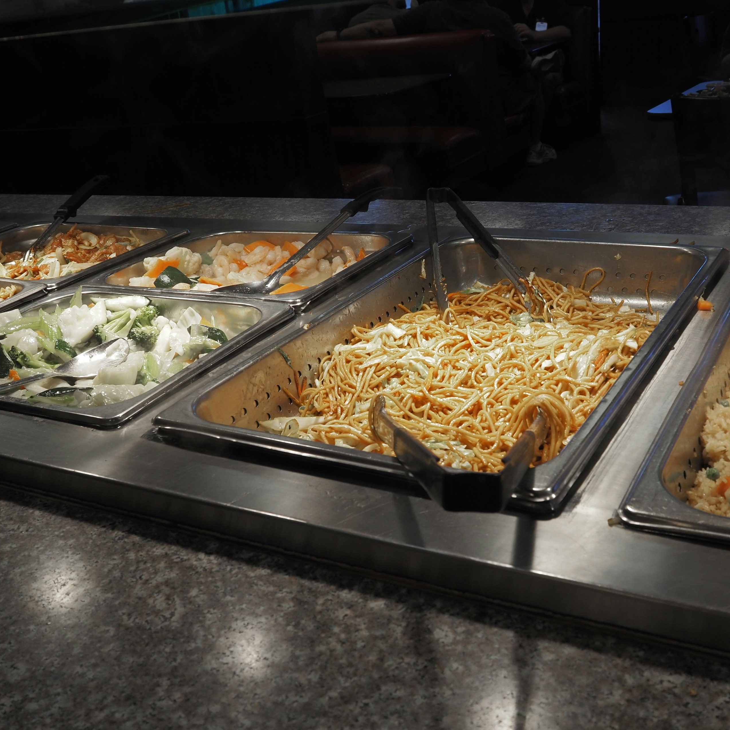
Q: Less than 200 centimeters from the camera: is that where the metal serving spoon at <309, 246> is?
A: Yes.
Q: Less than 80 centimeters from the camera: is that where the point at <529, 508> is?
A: Yes.
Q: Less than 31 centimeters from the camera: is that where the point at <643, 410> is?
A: No.
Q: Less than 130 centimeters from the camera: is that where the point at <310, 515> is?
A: Yes.
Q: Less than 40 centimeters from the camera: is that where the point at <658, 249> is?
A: No.
